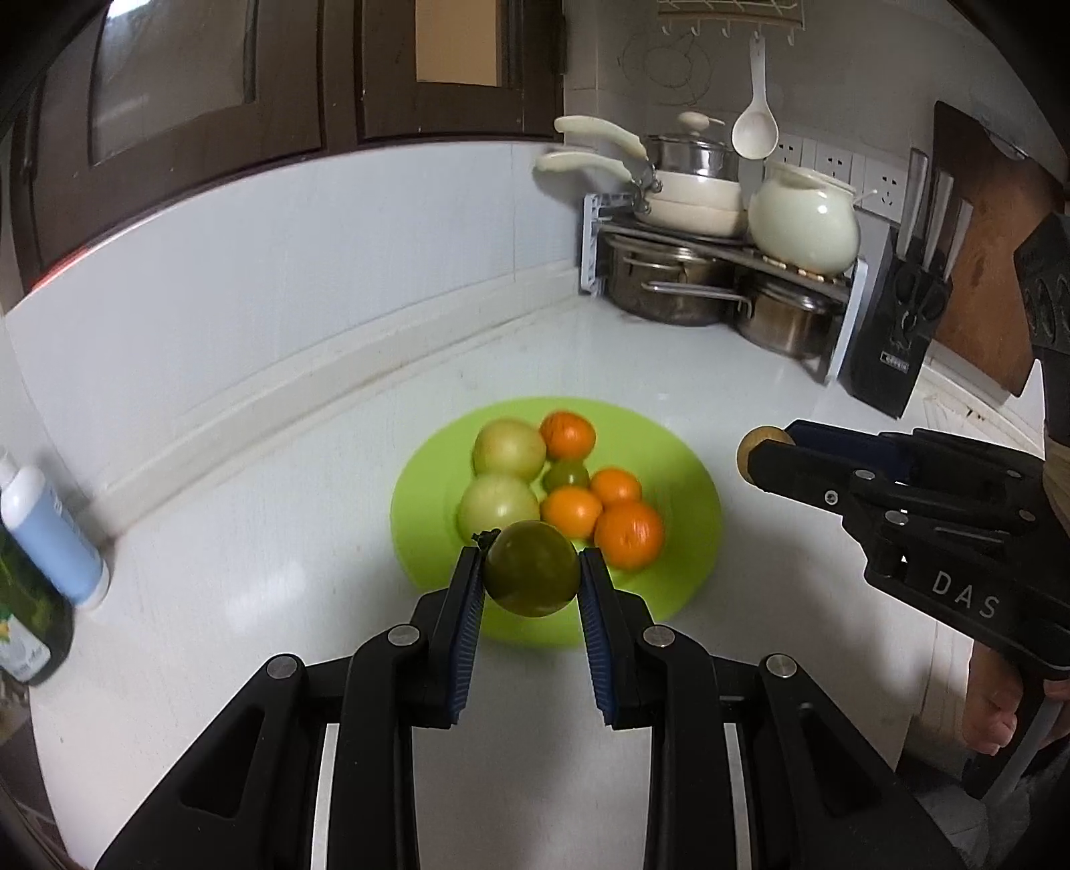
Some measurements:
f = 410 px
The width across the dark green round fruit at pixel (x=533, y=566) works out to 2.6 centimeters.
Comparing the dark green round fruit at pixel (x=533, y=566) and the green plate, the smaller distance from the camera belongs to the dark green round fruit.
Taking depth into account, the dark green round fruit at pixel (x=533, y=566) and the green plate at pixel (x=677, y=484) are 20.1 centimeters apart.
